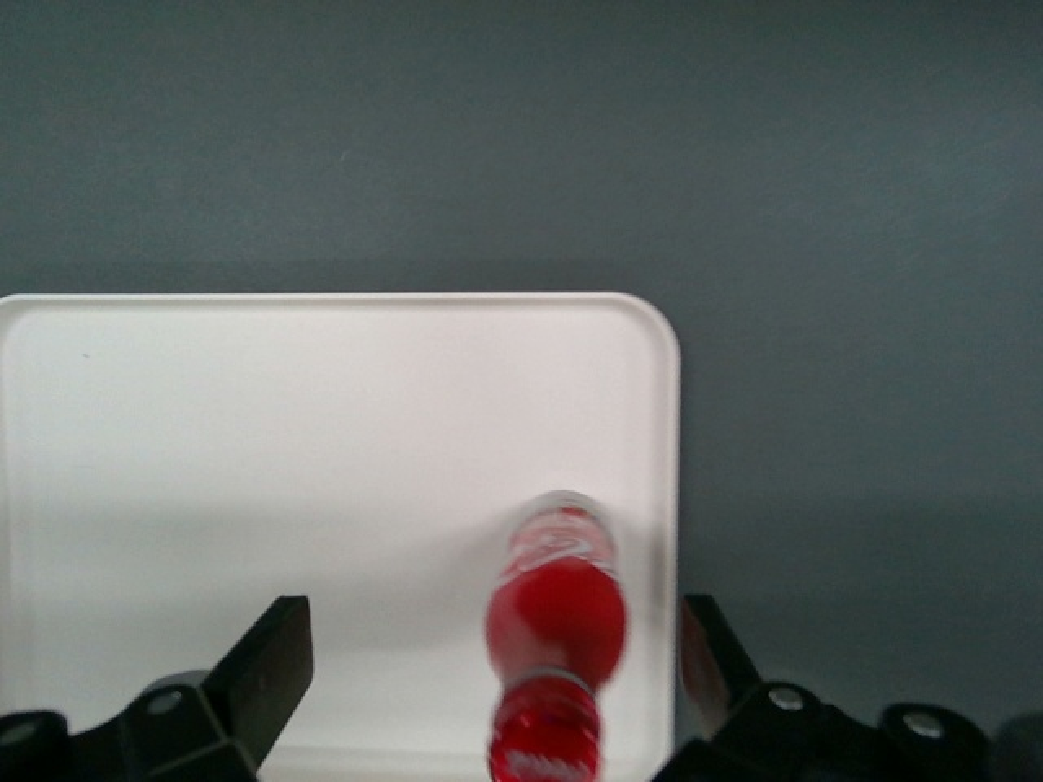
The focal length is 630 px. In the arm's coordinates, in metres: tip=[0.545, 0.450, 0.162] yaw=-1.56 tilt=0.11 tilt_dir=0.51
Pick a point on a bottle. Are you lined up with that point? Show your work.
Bottle: at (556, 618)
Where the gripper would land: (530, 479)
Error right in the image ≈ 0.016 m
Error up in the image ≈ -0.021 m
Image right, in the arm's axes = (cos(yaw), sin(yaw)) = (cos(-1.56), sin(-1.56)) = (0.011, -1.000)
Image up, in the arm's axes = (-sin(yaw), cos(yaw)) = (1.000, 0.011)
Move = error right * image right + error up * image up = 0.016 * (0.011, -1.000) + (-0.021) * (1.000, 0.011) = (-0.021, -0.016) m
New position = tip + move = (0.545, 0.450) + (-0.021, -0.016) = (0.524, 0.434) m
Distance to move = sqrt((-0.021)^2 + (-0.016)^2) = 0.026 m
Lined up (within 0.02 m)? 0.026 >= 0.02, so no
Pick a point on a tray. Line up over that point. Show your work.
Tray: at (215, 455)
Where the gripper would land: (530, 479)
Error right in the image ≈ -0.173 m
Error up in the image ≈ 0.014 m
Image right, in the arm's axes = (cos(yaw), sin(yaw)) = (cos(-1.56), sin(-1.56)) = (0.011, -1.000)
Image up, in the arm's axes = (-sin(yaw), cos(yaw)) = (1.000, 0.011)
Move = error right * image right + error up * image up = -0.173 * (0.011, -1.000) + 0.014 * (1.000, 0.011) = (0.012, 0.173) m
New position = tip + move = (0.545, 0.450) + (0.012, 0.173) = (0.557, 0.623) m
Distance to move = sqrt(0.012^2 + 0.173^2) = 0.173 m
Lined up before the move (within 0.02 m)? 0.173 >= 0.02, so no
